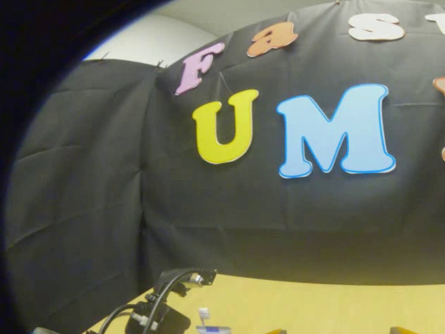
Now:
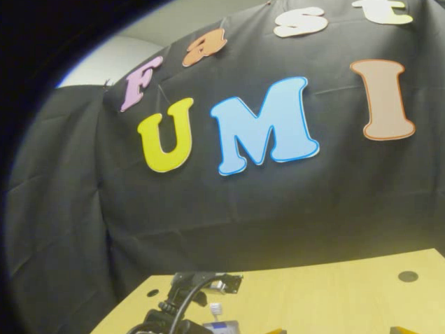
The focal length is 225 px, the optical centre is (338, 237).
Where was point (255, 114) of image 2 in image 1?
[328, 117]
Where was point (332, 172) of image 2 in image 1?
[404, 192]
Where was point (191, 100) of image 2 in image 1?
[256, 92]
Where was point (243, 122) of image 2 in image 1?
[314, 124]
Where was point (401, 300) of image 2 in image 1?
out of view
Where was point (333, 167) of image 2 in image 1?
[406, 186]
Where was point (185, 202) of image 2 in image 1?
[235, 198]
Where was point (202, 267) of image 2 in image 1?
[242, 269]
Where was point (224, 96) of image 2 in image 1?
[294, 94]
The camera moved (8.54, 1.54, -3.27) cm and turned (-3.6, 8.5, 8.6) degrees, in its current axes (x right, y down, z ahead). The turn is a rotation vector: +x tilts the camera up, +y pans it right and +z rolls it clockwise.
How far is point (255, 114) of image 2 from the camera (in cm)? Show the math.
In image 1: (328, 117)
Lens distortion: too large to triangulate
Depth ≈ 57.8 cm
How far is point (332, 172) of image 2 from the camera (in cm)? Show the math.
In image 1: (404, 192)
Lens distortion: too large to triangulate
Depth ≈ 62.8 cm
